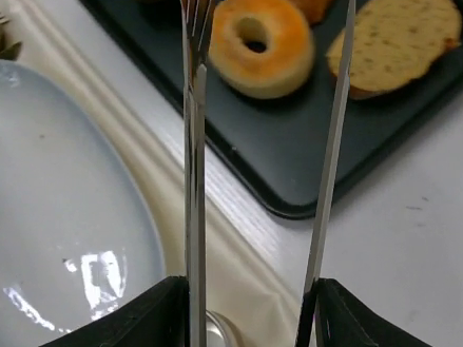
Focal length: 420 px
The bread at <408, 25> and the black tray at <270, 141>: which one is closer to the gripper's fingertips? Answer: black tray
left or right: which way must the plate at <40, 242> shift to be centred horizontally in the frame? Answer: right
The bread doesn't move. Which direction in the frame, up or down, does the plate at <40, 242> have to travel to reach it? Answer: up
